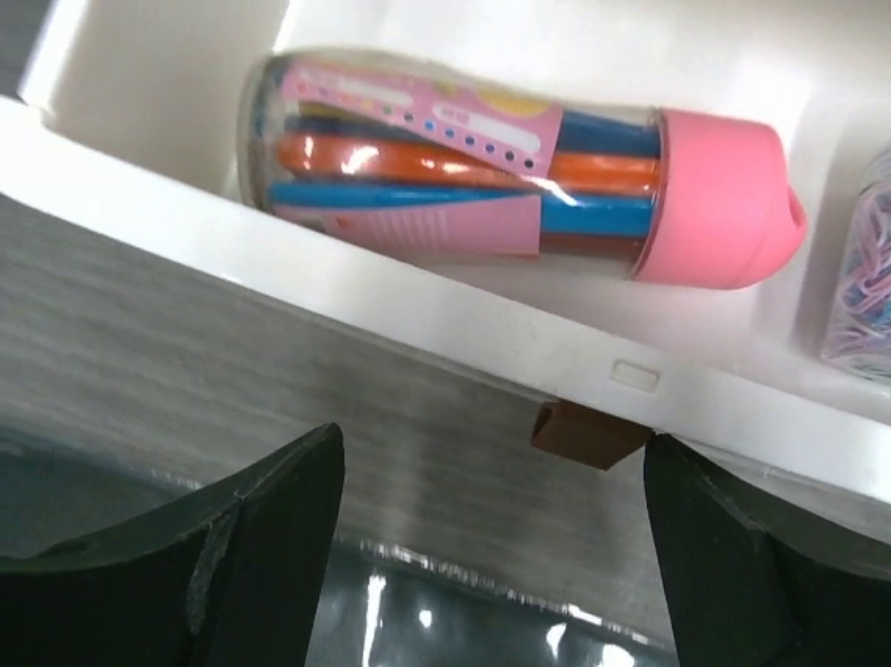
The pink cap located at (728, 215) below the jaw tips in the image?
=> No.
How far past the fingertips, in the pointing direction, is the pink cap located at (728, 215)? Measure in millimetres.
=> 27
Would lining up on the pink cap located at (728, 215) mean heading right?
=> Yes.
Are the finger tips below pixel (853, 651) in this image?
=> No.
